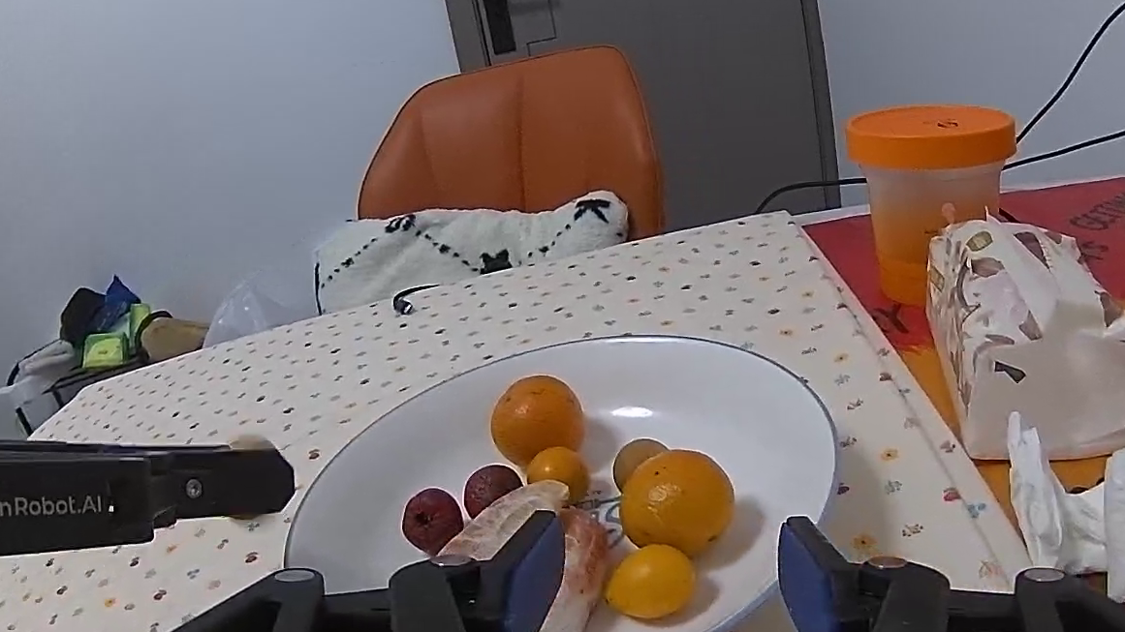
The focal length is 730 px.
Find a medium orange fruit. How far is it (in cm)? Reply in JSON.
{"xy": [537, 417], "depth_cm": 29.5}
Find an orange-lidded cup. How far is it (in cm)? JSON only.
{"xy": [929, 164], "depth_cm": 36.1}
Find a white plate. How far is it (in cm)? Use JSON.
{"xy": [731, 404], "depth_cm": 30.0}
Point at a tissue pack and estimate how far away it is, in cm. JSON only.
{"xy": [1032, 339], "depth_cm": 25.2}
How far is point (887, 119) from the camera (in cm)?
40.3
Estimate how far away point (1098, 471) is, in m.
0.25
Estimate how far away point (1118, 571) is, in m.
0.20
